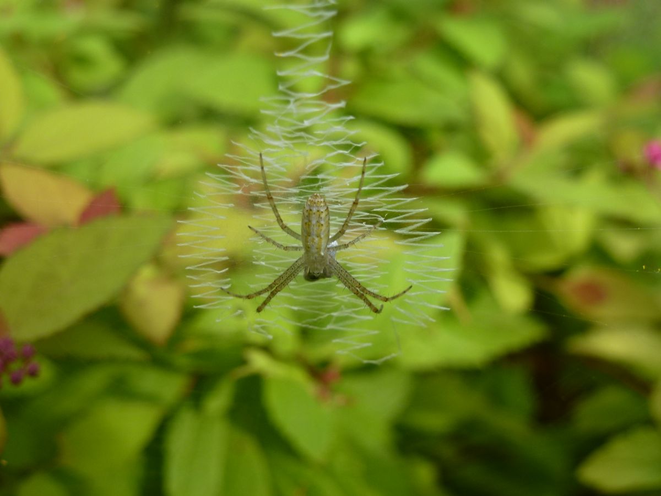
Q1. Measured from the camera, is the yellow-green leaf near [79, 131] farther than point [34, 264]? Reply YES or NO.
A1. YES

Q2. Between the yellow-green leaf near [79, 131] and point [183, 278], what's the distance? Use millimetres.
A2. Roughly 31 mm

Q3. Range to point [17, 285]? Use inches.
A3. Roughly 4.5 in

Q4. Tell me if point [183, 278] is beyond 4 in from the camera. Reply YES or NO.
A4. YES

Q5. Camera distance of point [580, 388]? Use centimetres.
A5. Roughly 20.7 cm

